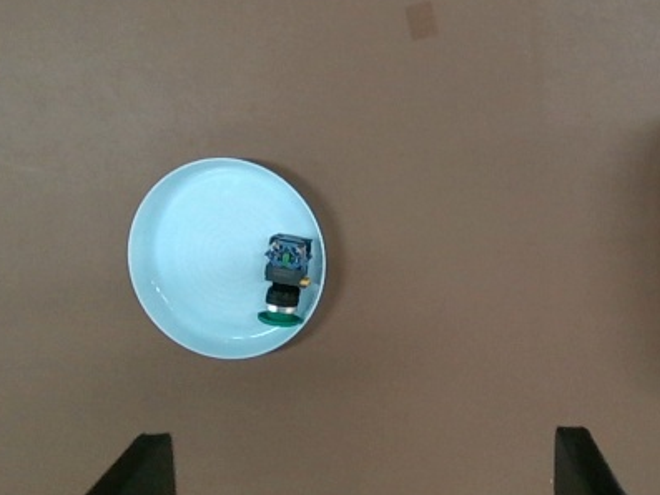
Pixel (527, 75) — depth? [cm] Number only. 52.6
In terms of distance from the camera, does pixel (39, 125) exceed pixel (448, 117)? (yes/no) yes
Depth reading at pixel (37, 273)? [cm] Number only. 66.1
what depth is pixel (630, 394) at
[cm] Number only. 55.4
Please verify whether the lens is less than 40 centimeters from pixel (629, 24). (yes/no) no
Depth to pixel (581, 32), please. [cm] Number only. 51.0
